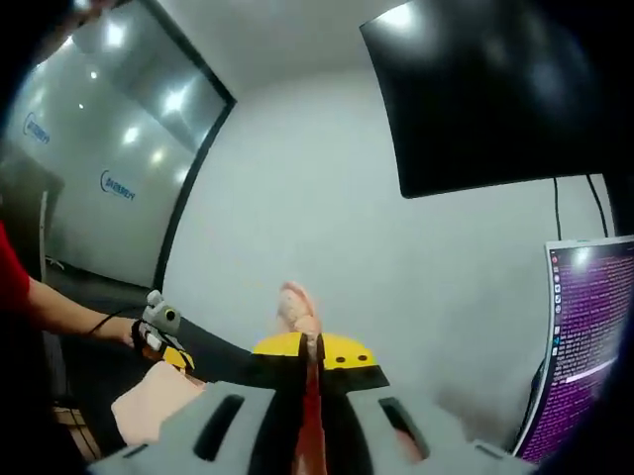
estimated depth of the spot at x=325, y=94	105.4cm.
estimated depth of the spot at x=276, y=92	122.9cm.
estimated depth of the spot at x=165, y=260	103.8cm.
estimated depth of the spot at x=415, y=318	57.9cm.
